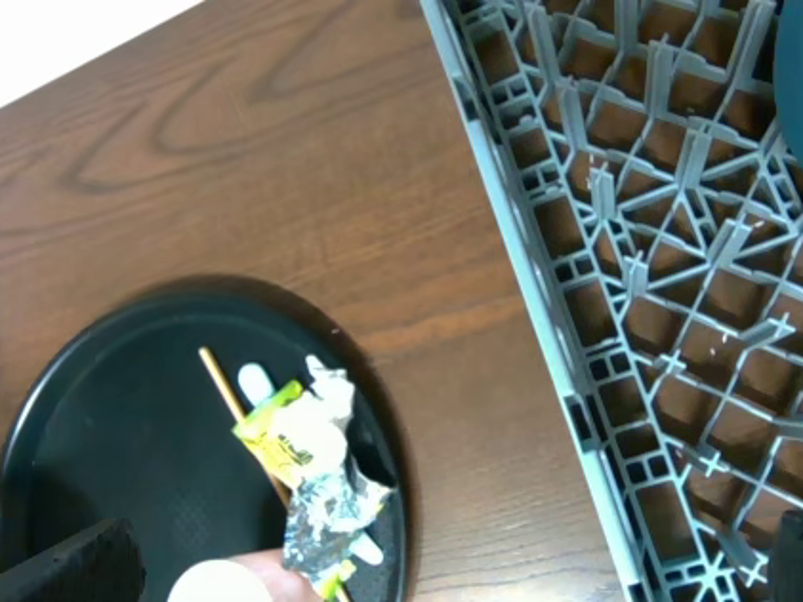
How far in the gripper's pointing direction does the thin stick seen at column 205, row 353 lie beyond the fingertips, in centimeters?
about 35.6 cm
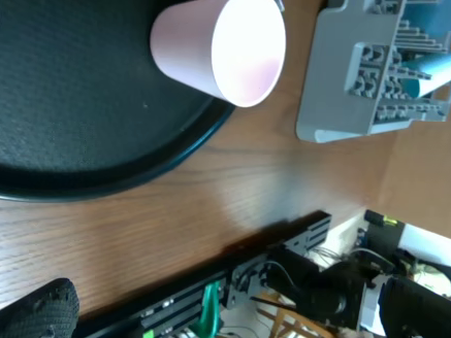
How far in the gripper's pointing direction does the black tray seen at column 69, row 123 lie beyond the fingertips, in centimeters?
about 15.6 cm
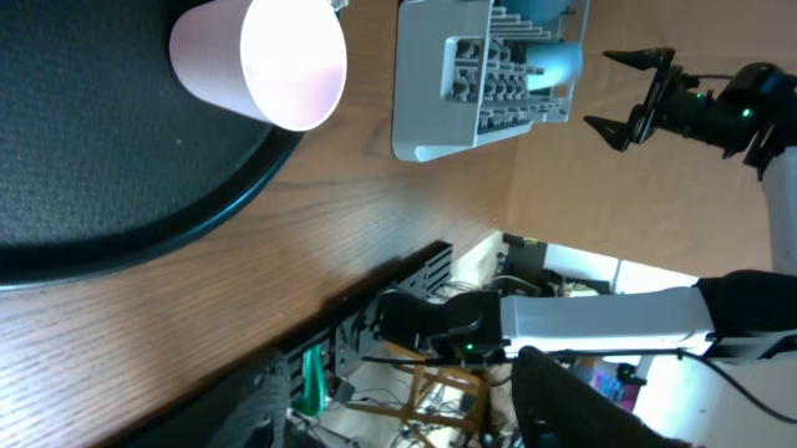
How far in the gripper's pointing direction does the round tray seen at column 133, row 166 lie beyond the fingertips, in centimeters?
about 15.7 cm
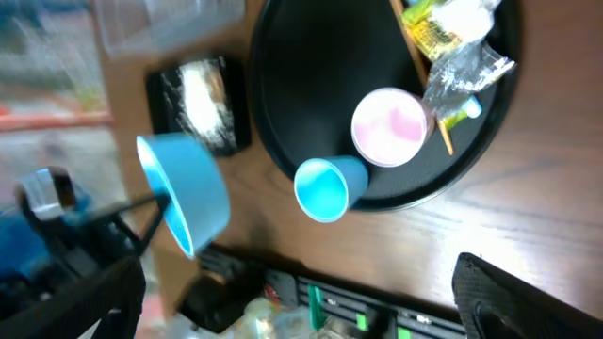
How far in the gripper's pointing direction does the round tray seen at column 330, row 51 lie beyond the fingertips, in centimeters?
about 37.7 cm
